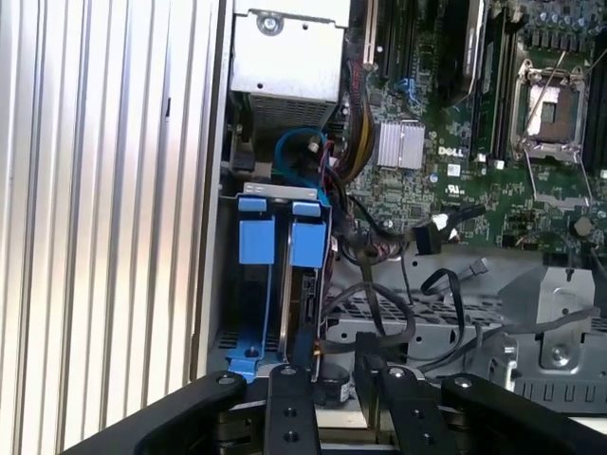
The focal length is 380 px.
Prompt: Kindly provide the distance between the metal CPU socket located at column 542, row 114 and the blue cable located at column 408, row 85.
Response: roughly 14.7 centimeters

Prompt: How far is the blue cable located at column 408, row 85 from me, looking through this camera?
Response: roughly 35.5 centimeters

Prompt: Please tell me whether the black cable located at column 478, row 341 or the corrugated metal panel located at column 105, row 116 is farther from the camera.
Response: the corrugated metal panel

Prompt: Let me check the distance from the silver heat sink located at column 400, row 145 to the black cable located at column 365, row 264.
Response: roughly 15.1 centimeters

